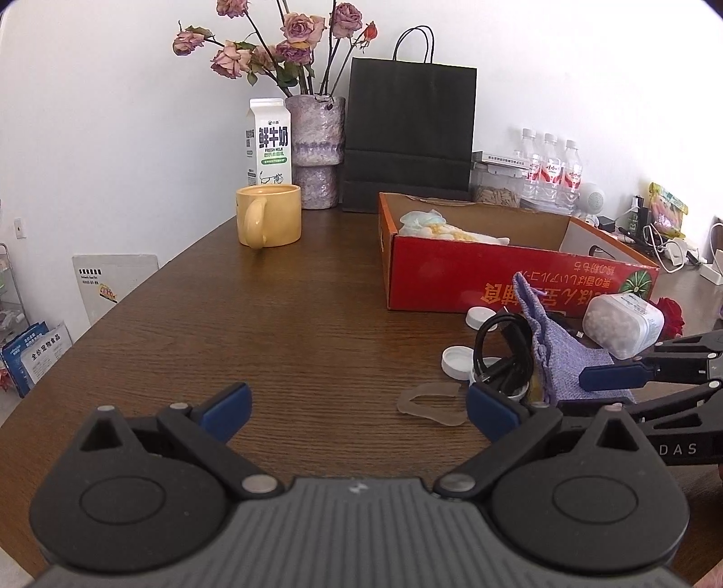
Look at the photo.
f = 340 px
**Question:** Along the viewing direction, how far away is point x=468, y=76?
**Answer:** Approx. 53.0 centimeters

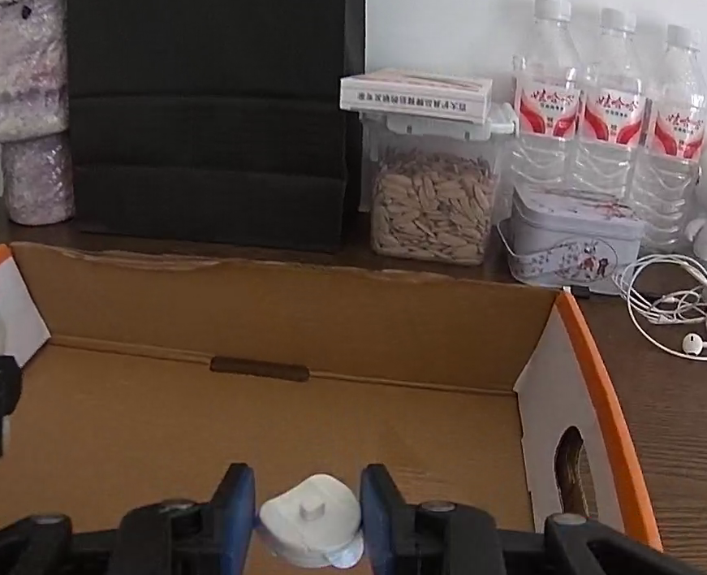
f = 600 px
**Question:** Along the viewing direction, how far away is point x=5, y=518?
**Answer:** Approx. 22.9 centimeters

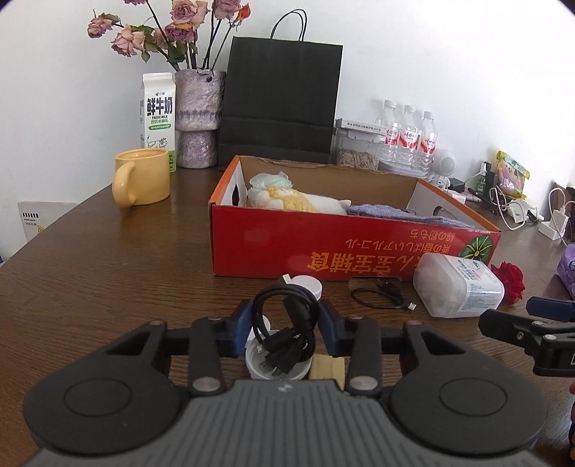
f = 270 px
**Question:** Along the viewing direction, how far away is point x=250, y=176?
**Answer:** Approx. 42.5 centimeters

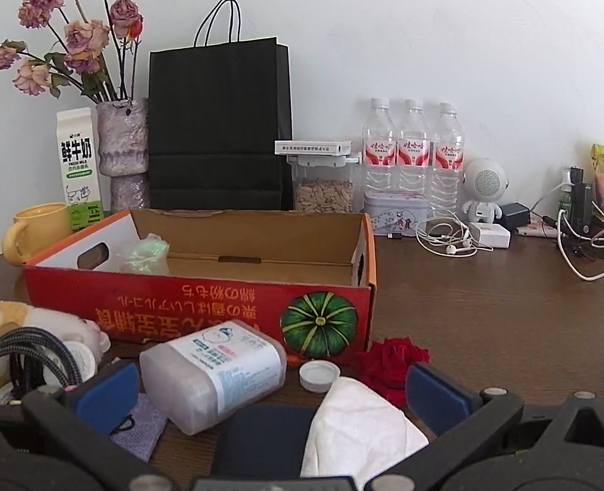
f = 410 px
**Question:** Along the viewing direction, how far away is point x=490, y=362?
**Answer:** Approx. 32.3 centimeters

